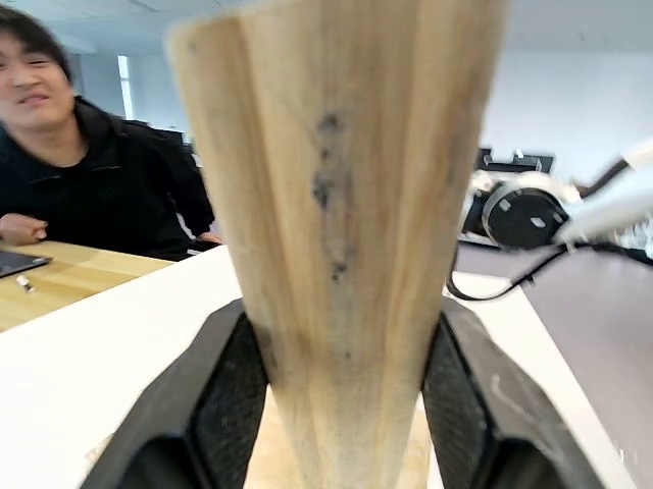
the spot at pixel (83, 142) behind the spot at pixel (282, 354) (depth): 69 cm
distance from the spot at pixel (15, 441) to the spot at pixel (415, 382): 34 cm
the spot at pixel (282, 354) → the spot at pixel (323, 23) length: 6 cm
more remote of the spot at pixel (15, 441) and the spot at pixel (415, 382): the spot at pixel (15, 441)
depth excess of the spot at pixel (378, 292) over the spot at pixel (323, 23): 2 cm
viewer distance to the spot at pixel (304, 273): 6 cm
dist the spot at pixel (304, 273) to the spot at pixel (83, 142): 99 cm
